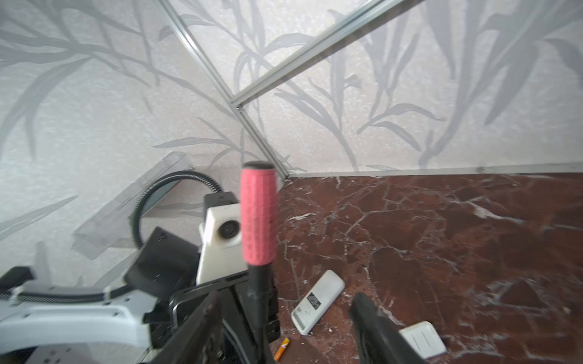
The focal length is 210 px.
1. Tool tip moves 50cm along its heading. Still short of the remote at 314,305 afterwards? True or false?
False
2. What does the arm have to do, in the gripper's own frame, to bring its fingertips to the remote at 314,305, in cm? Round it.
7cm right / 33cm down / 22cm forward
